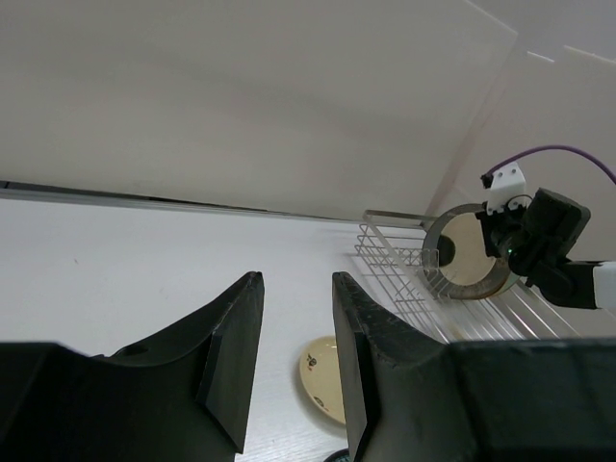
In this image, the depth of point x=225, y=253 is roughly 70.2 cm.
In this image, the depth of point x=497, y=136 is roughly 95.6 cm.
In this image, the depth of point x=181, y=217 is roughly 74.5 cm.
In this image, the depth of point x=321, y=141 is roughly 85.0 cm.
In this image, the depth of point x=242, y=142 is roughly 77.9 cm.
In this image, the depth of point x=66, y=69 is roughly 58.8 cm.
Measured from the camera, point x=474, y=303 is 86.8 cm away.
